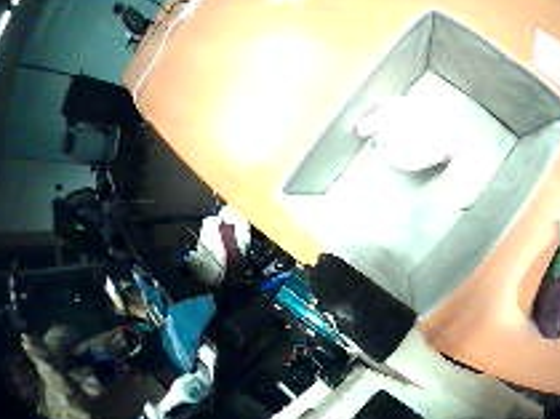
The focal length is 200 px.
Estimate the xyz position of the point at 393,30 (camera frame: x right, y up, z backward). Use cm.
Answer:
(22.5, 39.1, -28.5)

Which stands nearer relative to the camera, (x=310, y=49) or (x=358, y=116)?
(x=358, y=116)

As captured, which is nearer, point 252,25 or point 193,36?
point 252,25

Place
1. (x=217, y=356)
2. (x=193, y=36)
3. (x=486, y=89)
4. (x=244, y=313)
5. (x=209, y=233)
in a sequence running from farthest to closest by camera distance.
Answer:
(x=209, y=233), (x=193, y=36), (x=244, y=313), (x=217, y=356), (x=486, y=89)

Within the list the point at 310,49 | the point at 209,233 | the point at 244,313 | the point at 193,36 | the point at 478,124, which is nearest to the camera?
the point at 478,124

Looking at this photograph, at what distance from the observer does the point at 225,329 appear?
53.3 centimetres

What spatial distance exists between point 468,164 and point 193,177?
2102mm

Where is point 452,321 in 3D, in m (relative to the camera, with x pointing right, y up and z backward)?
(0.306, -0.221, -0.256)

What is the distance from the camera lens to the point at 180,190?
2102 millimetres

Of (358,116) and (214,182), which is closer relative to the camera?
(358,116)

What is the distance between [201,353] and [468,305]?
2.209ft

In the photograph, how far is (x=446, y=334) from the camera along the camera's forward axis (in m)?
0.260

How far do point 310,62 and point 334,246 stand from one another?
42.7 cm

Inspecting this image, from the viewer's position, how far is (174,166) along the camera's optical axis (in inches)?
85.22

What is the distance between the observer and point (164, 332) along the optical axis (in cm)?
59.9

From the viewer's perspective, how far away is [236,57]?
53.6 centimetres

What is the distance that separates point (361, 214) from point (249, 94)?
0.429 meters

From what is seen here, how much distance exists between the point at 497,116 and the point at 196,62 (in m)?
0.956

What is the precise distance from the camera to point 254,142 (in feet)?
1.608

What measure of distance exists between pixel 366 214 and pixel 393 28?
0.421m

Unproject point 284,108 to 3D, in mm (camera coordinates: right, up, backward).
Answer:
(3, 238, -441)

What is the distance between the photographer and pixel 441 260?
0.217 m

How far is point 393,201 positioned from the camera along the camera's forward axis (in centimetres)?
31.0
